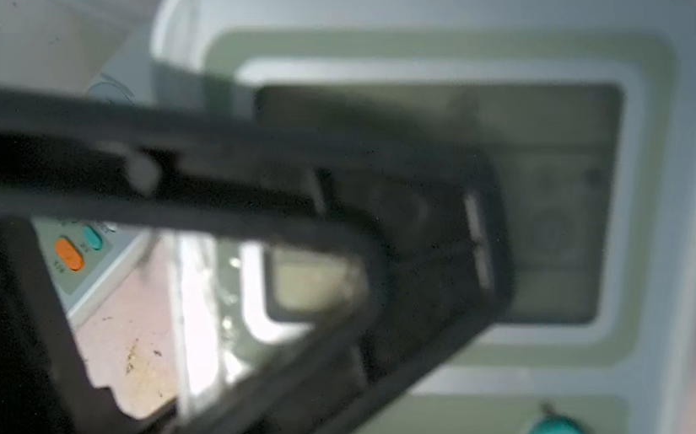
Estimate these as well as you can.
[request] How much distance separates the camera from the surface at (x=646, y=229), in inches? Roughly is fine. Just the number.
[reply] 2
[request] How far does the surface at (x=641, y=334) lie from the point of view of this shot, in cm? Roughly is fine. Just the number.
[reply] 6
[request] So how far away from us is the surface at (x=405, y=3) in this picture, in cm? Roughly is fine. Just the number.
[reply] 6
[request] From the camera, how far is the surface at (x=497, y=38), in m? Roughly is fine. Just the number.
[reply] 0.06
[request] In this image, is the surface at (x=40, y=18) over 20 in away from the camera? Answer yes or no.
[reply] no
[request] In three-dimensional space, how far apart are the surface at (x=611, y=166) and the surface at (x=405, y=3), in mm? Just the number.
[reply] 26
